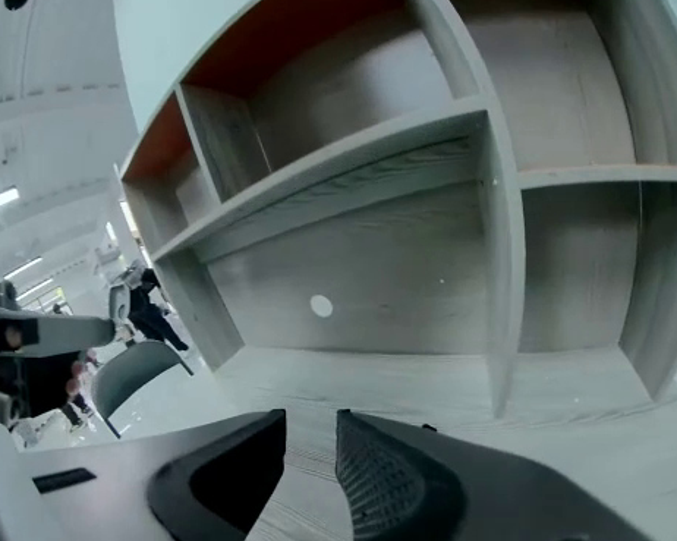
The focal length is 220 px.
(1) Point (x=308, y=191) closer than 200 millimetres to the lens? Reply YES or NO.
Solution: NO
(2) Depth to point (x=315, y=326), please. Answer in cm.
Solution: Looks like 46.4 centimetres.
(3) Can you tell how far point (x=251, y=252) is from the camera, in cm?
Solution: It's about 45.5 centimetres away.
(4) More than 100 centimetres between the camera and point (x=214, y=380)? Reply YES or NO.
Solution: NO
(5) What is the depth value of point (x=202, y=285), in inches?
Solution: Estimated at 20.2 inches.
